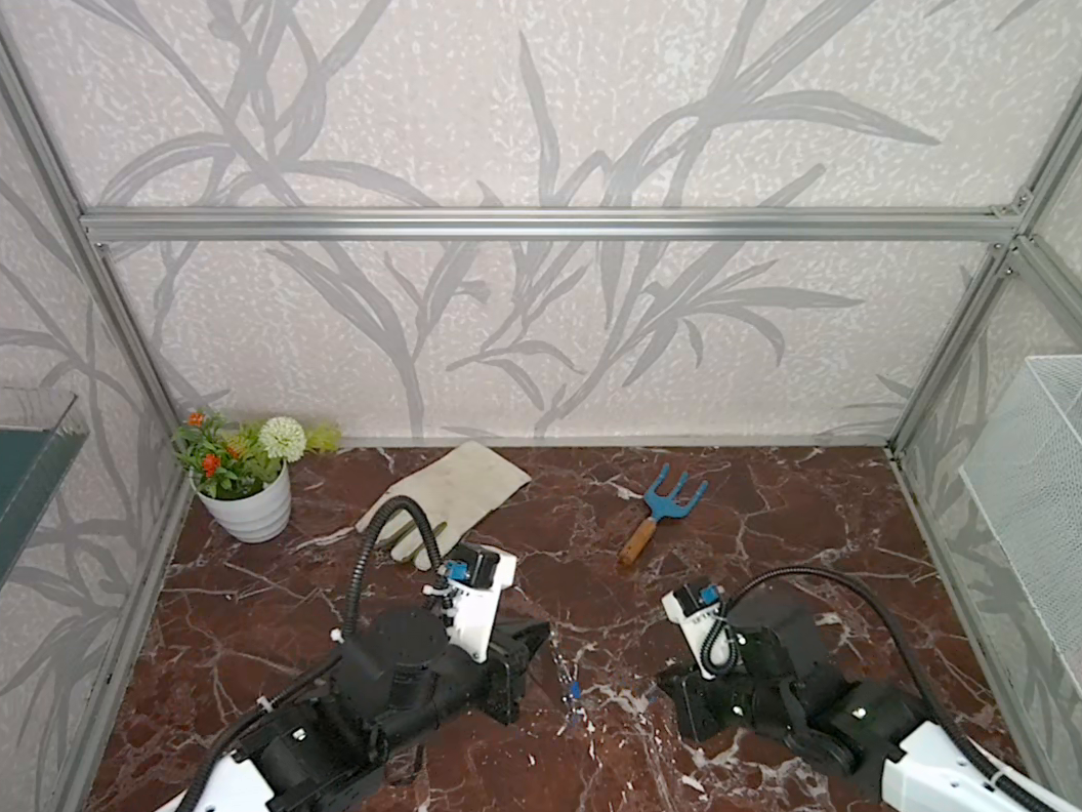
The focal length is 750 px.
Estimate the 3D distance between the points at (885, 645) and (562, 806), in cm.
48.9
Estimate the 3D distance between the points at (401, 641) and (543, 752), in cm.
44.5
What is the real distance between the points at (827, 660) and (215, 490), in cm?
78.7
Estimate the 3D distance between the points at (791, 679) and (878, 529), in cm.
62.3
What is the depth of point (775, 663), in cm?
62.8
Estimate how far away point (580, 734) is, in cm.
92.6
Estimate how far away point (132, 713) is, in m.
0.948
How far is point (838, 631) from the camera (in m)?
1.023
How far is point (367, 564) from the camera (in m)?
0.517
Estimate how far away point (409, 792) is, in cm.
88.1
